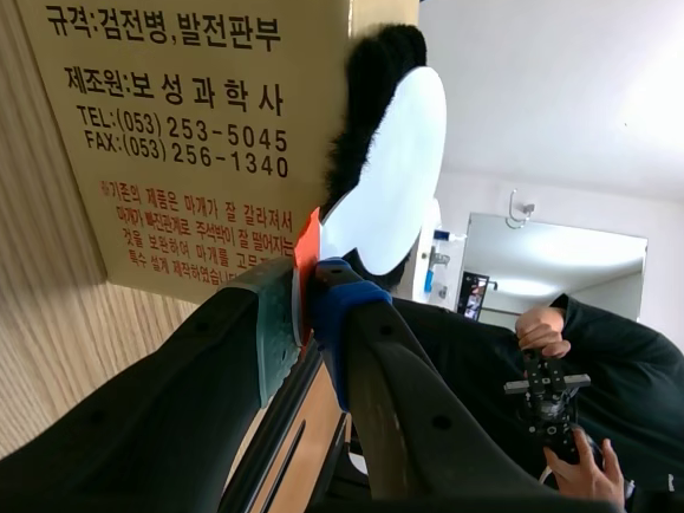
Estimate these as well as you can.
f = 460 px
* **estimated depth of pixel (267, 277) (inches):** 4
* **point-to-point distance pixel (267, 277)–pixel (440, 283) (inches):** 103
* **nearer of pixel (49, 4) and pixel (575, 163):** pixel (49, 4)
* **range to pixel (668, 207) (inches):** 96
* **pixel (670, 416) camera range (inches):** 35
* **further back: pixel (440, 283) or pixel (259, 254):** pixel (440, 283)
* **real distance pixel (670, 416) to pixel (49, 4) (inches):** 44
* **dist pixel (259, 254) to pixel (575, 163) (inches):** 98
